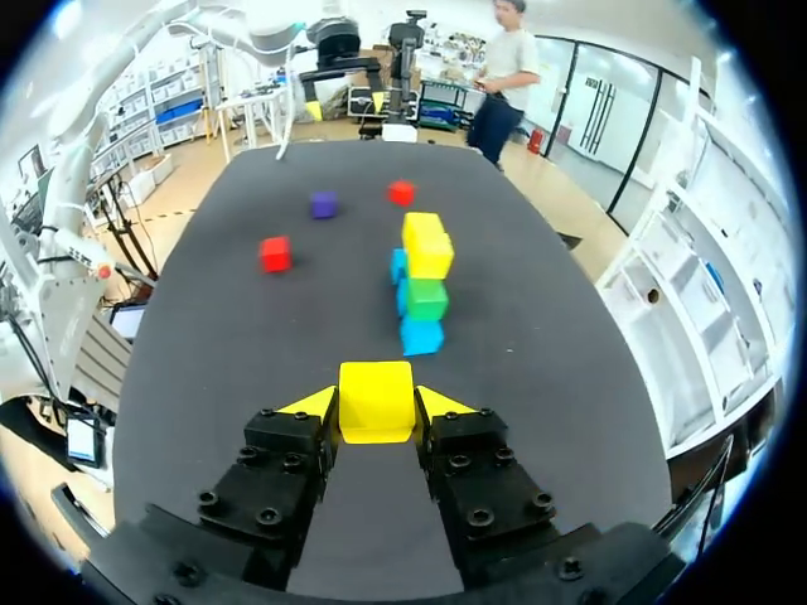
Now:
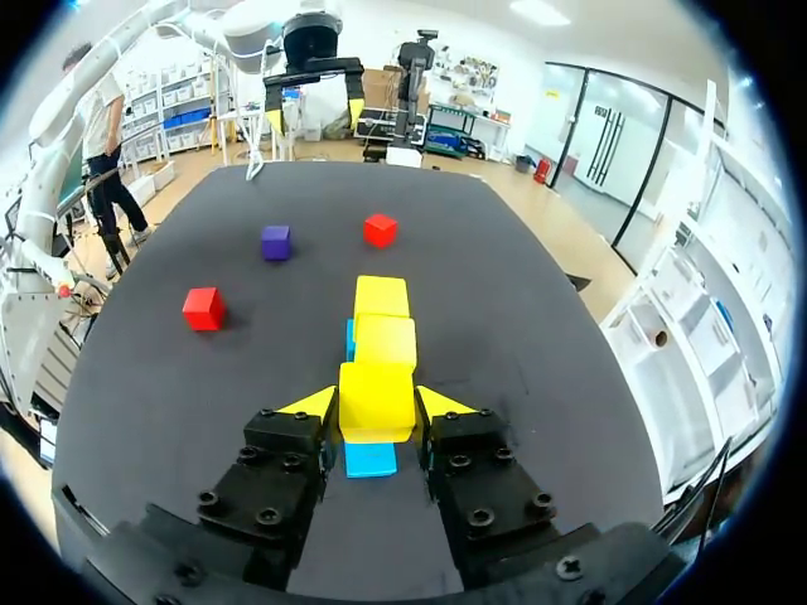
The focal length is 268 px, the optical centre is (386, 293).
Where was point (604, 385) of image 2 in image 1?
[587, 305]
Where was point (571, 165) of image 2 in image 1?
[565, 135]
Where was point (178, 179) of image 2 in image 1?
[177, 171]
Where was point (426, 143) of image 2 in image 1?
[420, 117]
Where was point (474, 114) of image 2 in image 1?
[466, 87]
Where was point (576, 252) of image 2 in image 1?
[572, 218]
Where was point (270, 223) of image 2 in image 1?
[310, 191]
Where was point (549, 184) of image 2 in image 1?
[543, 154]
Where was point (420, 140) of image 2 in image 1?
[414, 115]
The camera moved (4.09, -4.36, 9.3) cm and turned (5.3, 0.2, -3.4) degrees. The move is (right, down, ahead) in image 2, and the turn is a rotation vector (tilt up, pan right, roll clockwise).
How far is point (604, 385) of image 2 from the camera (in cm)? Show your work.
Match in image 1: (587, 305)
Lens distortion: too large to triangulate
Depth ≈ 22.1 cm
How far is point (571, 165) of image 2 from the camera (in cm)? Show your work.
Match in image 1: (565, 135)
Lens distortion: too large to triangulate
Depth ≈ 310.5 cm
